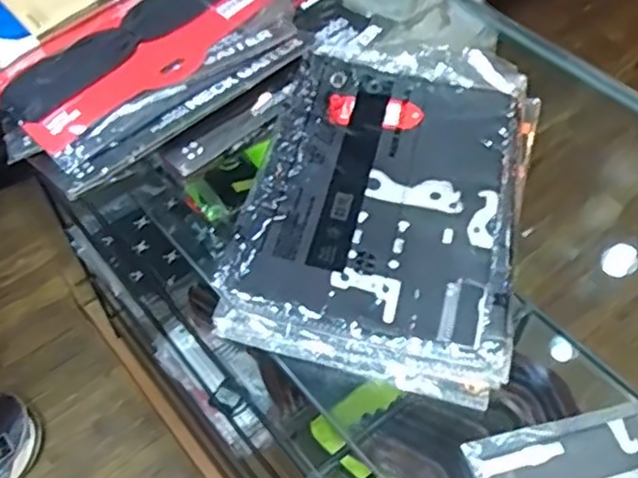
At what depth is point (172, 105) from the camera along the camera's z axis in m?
0.556

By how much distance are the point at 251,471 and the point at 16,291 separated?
119.8 centimetres

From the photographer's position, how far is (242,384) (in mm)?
1071

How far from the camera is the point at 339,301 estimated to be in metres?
0.460

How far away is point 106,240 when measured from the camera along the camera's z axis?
1.256 metres

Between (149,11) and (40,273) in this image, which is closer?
(149,11)

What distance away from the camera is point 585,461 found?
0.406 m

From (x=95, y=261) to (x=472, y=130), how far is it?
3.030 ft

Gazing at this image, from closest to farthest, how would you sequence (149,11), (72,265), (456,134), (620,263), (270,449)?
(456,134) < (149,11) < (270,449) < (72,265) < (620,263)

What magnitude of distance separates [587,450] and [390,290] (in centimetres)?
15.6

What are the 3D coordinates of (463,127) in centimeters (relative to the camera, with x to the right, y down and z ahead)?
(11.5, -8.9, 55.4)

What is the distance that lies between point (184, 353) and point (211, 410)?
0.362ft

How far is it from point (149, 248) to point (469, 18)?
1.238 m

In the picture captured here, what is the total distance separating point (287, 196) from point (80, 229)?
877 millimetres

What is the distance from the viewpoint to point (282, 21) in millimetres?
585

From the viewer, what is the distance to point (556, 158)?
6.888 feet

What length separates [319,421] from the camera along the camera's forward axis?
1.043 metres

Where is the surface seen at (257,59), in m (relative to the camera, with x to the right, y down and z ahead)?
(-0.053, -0.154, 0.586)

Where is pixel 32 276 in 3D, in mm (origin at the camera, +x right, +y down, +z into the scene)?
(-836, 110, 1931)

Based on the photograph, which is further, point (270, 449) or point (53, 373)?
point (53, 373)

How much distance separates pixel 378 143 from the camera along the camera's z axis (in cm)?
54.8

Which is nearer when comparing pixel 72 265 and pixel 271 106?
pixel 271 106

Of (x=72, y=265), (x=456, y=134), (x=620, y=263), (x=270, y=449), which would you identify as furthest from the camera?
(x=620, y=263)
